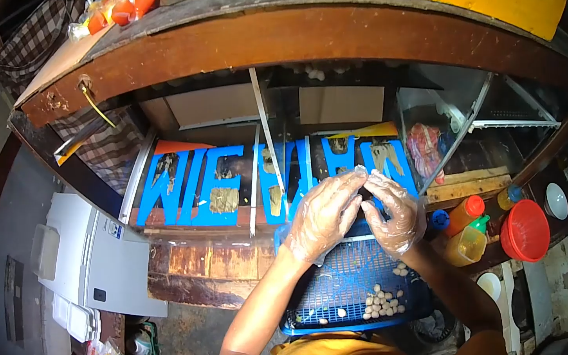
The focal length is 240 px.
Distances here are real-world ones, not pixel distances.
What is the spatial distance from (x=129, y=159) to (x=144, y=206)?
1.767ft

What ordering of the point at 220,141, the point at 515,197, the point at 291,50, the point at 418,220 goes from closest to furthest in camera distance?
the point at 291,50, the point at 418,220, the point at 515,197, the point at 220,141

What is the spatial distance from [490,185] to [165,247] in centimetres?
108.2

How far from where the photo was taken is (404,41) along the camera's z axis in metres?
0.202

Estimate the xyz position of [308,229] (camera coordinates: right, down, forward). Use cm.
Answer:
(3.5, 7.8, 35.5)

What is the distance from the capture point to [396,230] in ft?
1.090

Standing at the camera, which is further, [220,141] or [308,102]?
[220,141]

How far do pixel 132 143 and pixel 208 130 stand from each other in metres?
0.439

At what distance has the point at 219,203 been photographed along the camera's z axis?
635 millimetres

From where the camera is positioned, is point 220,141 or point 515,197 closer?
point 515,197

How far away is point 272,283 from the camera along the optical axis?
1.198 ft

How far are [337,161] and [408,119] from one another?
31.4 cm

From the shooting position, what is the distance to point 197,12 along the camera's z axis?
0.186 meters

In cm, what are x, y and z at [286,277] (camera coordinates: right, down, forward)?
(0.1, 15.8, 36.2)

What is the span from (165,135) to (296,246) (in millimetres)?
721

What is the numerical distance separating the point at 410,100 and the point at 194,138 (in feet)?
2.580

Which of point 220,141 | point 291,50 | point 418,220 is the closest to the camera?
point 291,50

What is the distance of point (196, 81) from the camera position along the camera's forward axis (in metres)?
0.564

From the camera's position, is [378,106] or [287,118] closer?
[378,106]

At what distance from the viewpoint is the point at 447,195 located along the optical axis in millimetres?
565

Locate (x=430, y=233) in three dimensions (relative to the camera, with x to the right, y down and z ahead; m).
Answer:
(0.415, 0.169, 0.590)

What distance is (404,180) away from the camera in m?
0.614

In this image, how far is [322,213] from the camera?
341 mm
